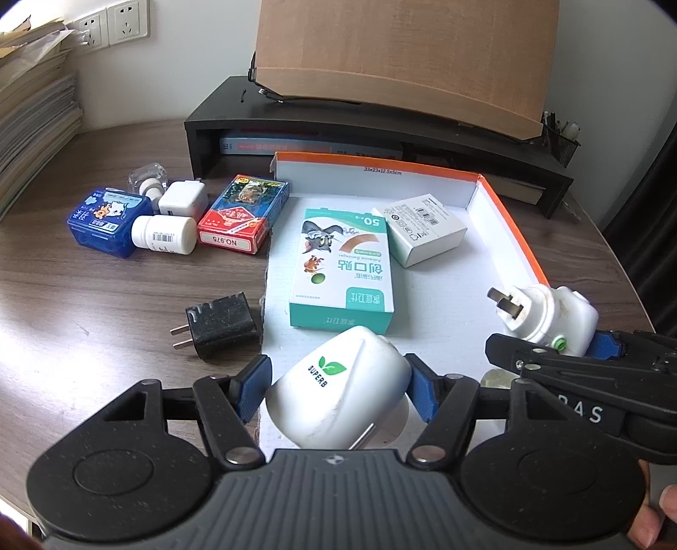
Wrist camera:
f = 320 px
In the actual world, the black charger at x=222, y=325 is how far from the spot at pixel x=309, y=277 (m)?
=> About 0.067 m apart.
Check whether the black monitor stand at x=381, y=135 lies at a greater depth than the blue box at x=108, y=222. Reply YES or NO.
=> YES.
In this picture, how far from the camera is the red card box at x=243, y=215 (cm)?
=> The red card box at x=243, y=215 sits about 26.8 cm away.
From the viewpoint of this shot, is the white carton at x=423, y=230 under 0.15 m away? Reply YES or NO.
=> NO.
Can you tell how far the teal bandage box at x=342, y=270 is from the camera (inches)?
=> Looks like 8.7 in.
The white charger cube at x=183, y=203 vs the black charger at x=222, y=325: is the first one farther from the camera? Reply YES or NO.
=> YES.
